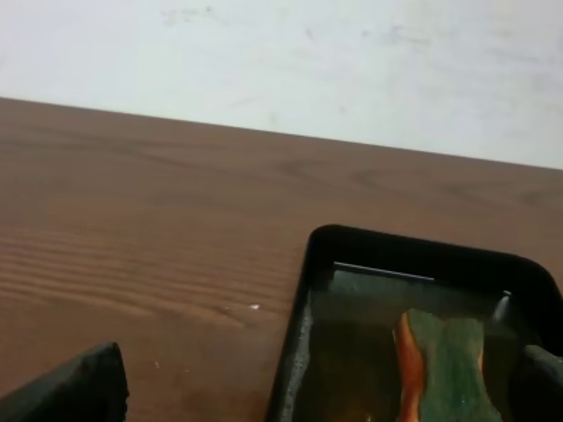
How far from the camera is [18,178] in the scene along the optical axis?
1.521 feet

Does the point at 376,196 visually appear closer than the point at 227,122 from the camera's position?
Yes

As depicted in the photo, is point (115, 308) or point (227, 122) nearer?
point (115, 308)

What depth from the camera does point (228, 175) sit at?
1.645ft

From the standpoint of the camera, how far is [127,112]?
0.62 m

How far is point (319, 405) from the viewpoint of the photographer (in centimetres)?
26.8

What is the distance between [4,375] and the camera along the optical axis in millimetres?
277

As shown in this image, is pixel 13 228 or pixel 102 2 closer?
pixel 13 228

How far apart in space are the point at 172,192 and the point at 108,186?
0.06m

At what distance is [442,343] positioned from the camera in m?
0.28

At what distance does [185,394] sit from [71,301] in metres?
0.12

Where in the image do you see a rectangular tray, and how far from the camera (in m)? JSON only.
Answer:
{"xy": [295, 333], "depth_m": 0.312}

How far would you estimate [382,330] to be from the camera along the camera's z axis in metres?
0.32

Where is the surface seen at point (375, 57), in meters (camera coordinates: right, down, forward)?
(0.115, -0.187, 0.547)

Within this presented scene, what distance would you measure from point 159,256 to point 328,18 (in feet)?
1.12

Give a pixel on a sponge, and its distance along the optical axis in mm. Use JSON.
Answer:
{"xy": [444, 396], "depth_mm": 246}

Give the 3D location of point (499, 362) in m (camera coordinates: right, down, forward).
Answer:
(0.151, 0.105, 0.302)

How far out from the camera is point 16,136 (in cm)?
53.9

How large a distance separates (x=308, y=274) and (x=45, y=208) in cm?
24.6
